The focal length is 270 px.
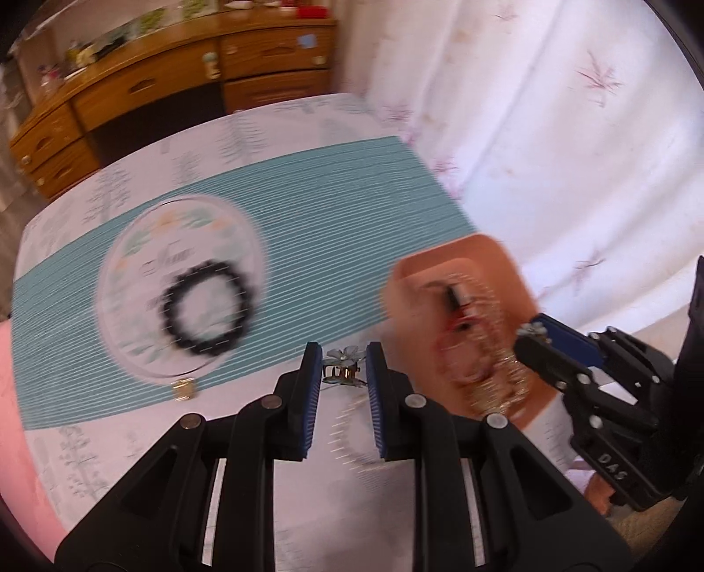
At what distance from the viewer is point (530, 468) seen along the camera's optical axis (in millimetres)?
45

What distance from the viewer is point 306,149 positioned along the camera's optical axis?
31.7cm

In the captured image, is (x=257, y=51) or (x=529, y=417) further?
(x=257, y=51)

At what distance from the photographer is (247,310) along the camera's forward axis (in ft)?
0.731

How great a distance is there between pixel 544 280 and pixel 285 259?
0.410 metres

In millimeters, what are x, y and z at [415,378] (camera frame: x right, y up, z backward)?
(60, -87, -214)

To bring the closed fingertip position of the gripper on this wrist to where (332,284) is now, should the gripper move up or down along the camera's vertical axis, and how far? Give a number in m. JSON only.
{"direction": "up", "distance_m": 0.028}

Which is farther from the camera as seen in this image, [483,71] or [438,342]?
[483,71]

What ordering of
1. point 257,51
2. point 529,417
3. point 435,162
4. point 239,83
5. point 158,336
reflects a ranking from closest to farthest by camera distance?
point 529,417, point 158,336, point 435,162, point 257,51, point 239,83

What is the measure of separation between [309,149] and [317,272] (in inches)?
6.88

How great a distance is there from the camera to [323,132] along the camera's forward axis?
1.105 ft

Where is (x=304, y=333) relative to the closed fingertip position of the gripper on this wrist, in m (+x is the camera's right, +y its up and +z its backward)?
(-0.034, -0.012, -0.091)

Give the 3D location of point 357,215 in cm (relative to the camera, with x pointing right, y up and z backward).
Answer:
(1.3, 6.5, -28.0)

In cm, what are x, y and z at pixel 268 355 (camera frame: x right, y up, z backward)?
(-6.2, -6.5, -20.9)

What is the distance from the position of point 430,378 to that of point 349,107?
0.404 metres

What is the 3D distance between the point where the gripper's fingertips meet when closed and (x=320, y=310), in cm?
10.3

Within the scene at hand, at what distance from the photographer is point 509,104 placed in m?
0.266

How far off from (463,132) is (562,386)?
1.520ft

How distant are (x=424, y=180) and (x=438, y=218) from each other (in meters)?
0.062

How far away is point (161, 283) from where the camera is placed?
220 mm

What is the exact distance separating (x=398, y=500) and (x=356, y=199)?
0.303m

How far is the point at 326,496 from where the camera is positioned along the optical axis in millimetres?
163

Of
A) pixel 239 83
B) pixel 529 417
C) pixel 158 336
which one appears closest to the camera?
pixel 529 417

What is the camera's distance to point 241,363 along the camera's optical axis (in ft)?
0.666

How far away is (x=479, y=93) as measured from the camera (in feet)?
1.045

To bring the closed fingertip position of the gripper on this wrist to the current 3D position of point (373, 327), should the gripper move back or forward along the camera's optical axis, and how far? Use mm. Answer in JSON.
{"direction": "forward", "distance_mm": 101}
